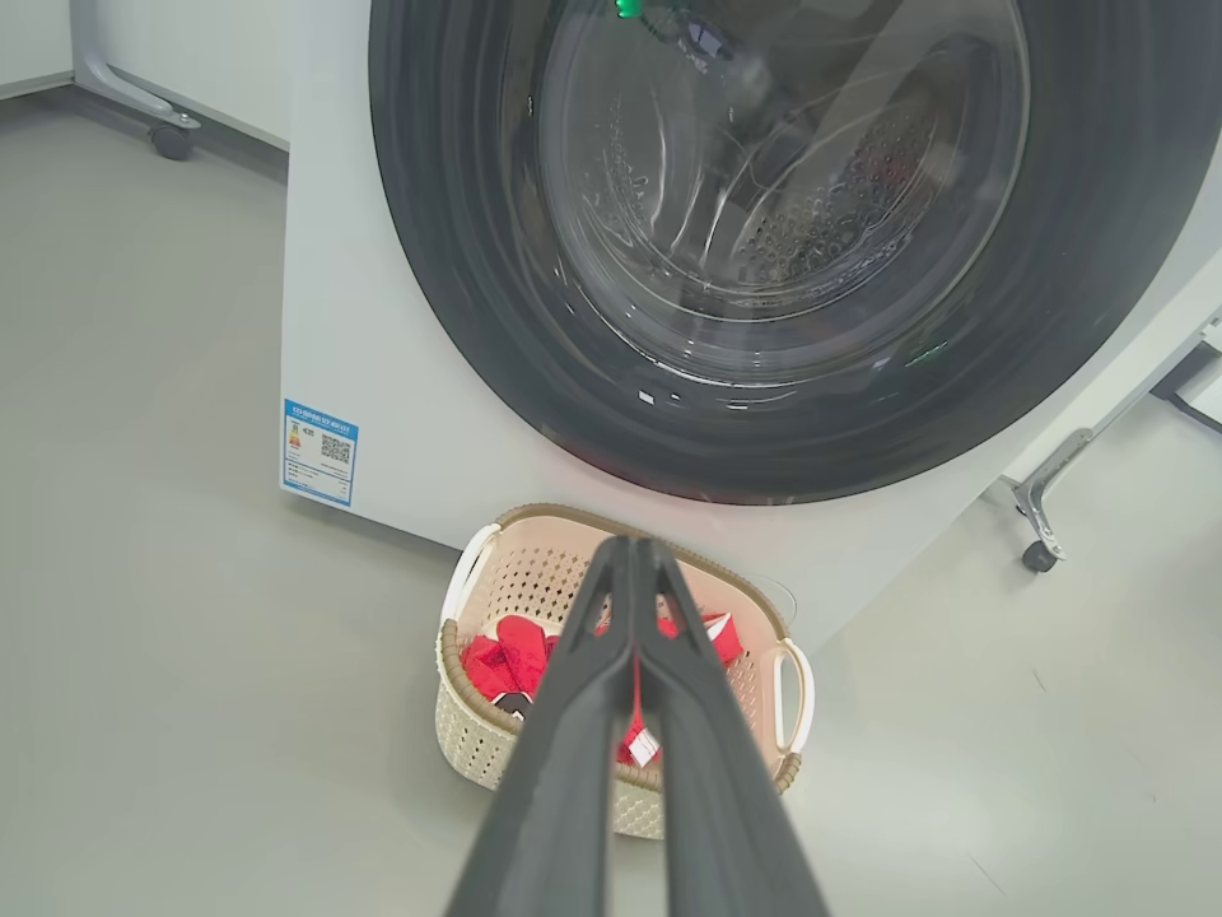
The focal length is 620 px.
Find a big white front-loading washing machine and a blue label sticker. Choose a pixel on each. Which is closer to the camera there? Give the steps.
Big white front-loading washing machine: at (382, 383), depth: about 50.1 cm
Blue label sticker: at (320, 454), depth: about 55.8 cm
Compare the depths: 50.1 < 55.8
Closer: big white front-loading washing machine
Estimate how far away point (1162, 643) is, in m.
1.095
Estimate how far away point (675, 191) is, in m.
0.436
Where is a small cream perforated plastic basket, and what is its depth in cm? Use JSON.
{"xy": [463, 746], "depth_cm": 40.3}
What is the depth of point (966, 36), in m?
0.340
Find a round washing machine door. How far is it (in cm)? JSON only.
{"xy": [472, 279], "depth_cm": 41.6}
